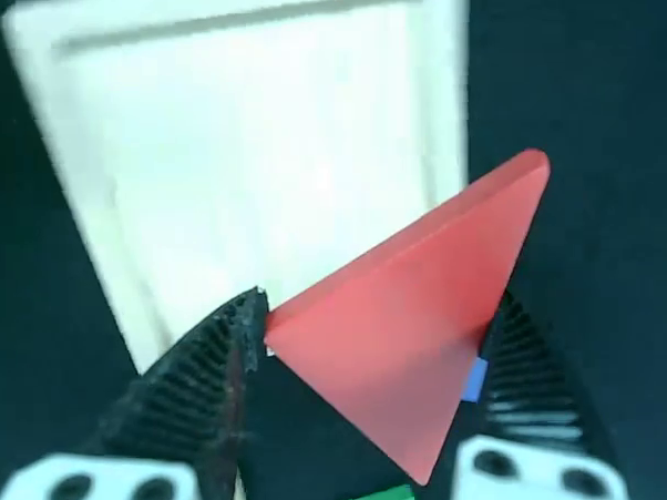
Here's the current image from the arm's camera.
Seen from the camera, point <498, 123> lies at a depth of 7.0 inches.
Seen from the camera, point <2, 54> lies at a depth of 5.6 inches.
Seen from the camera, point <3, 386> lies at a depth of 7.2 inches.
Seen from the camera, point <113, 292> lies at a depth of 6.8 inches.
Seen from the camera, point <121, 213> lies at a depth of 6.4 inches.
